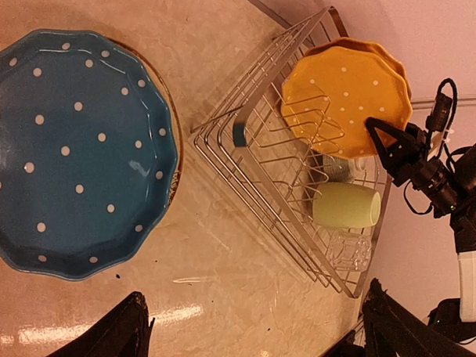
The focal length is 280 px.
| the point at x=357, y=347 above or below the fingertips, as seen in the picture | Below. |
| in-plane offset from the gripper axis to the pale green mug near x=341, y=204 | 14.5 cm to the right / 15.1 cm down. |
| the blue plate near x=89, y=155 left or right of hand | Left. |
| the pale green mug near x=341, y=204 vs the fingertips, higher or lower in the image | Higher. |
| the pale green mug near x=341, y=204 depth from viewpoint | 42.6 cm. |
